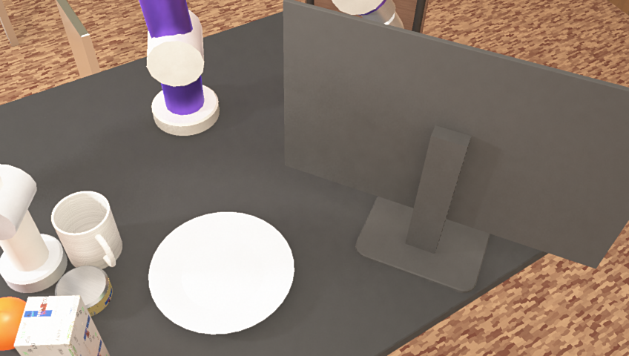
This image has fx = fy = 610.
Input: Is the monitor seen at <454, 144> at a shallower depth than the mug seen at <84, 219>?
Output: Yes.
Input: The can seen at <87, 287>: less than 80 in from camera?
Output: Yes.
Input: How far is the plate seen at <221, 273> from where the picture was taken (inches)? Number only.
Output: 41.3
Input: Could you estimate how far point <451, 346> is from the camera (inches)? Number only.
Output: 73.2
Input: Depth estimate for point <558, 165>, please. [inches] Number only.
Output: 34.3
